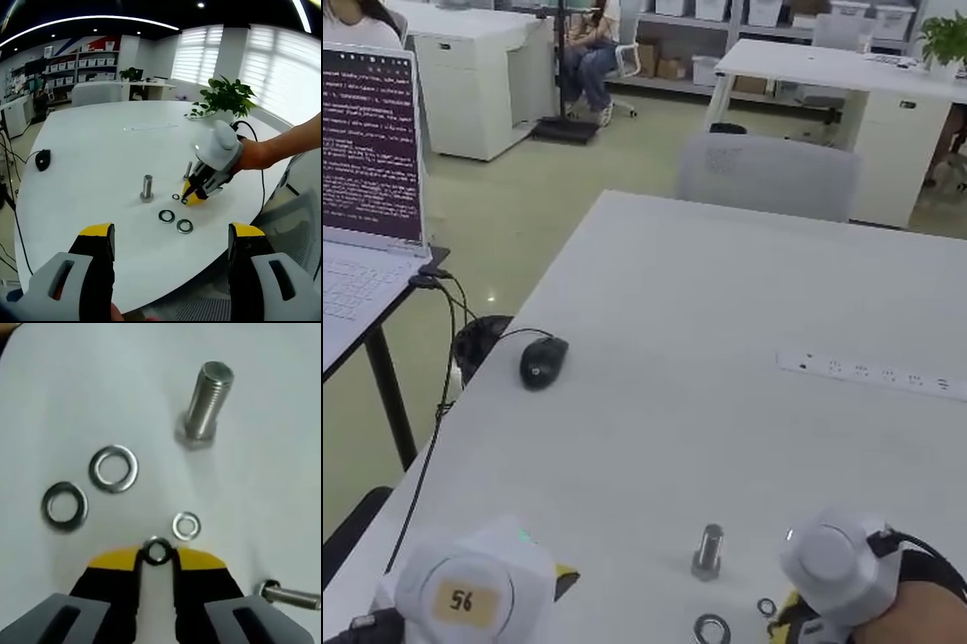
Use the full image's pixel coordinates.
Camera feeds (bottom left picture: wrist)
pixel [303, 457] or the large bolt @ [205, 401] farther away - Pixel [303, 457]
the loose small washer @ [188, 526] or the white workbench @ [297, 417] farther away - The white workbench
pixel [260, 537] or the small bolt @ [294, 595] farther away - Pixel [260, 537]
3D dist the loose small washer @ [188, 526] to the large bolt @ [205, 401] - 8.0 cm
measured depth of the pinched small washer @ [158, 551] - 13.0 cm
